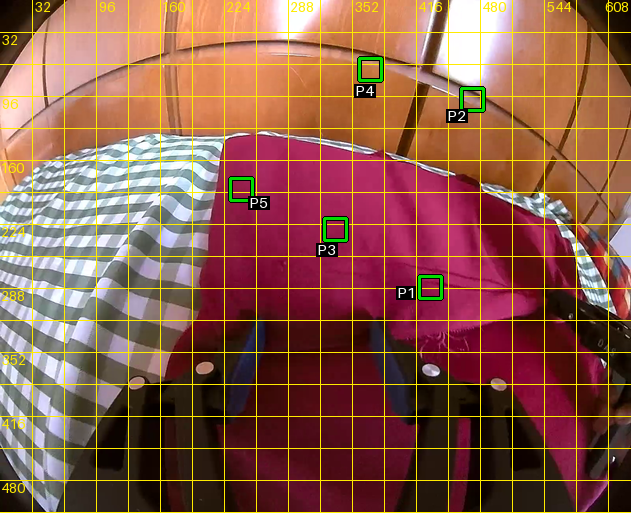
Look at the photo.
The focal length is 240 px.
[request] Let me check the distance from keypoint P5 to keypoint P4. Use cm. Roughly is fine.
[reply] 28
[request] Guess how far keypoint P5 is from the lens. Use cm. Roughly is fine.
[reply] 15
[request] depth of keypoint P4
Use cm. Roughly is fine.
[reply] 26
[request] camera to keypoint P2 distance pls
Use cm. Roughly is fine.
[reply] 27
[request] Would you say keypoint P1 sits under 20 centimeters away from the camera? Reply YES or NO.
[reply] YES
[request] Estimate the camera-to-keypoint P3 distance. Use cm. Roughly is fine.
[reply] 14
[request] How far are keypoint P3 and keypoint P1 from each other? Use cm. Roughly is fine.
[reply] 7
